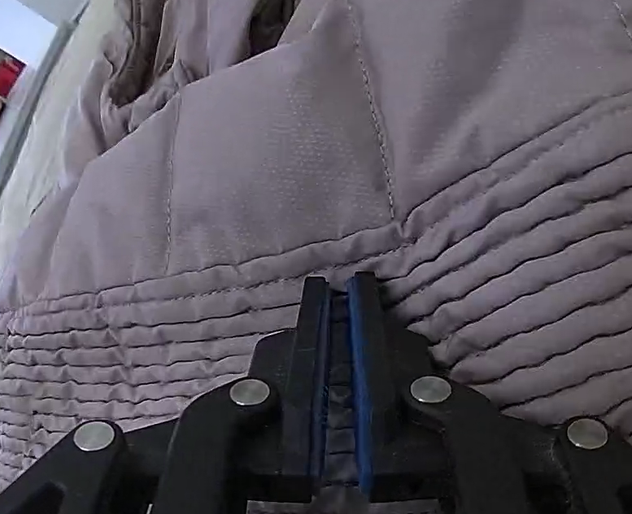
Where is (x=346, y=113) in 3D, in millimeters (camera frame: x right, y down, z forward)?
(7, -36, 126)

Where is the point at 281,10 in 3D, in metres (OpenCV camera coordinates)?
(-0.014, -0.095, 0.185)

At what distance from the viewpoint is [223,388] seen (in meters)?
0.086

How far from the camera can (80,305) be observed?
172 millimetres

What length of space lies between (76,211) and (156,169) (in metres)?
0.046

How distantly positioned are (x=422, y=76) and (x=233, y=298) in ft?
0.247

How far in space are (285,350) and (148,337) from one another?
70 mm

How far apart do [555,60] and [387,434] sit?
80 mm

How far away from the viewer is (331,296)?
4.70 inches

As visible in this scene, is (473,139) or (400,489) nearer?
(400,489)

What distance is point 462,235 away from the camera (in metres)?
0.104

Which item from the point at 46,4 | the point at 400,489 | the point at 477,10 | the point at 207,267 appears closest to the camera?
the point at 400,489

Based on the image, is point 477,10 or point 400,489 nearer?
point 400,489

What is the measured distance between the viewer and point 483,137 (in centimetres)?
10.3

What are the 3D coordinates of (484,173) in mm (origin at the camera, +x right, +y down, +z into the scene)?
(35, -17, 103)

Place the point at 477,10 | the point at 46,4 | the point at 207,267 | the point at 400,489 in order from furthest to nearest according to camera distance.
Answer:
1. the point at 46,4
2. the point at 207,267
3. the point at 477,10
4. the point at 400,489

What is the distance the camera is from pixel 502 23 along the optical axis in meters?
0.102

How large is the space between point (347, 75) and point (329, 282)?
2.10 inches

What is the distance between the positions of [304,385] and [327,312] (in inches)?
0.94

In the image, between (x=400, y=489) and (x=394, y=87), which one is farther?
(x=394, y=87)

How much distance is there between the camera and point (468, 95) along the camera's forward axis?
107 millimetres

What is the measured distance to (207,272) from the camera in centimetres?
14.5

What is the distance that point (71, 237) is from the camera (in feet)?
0.588
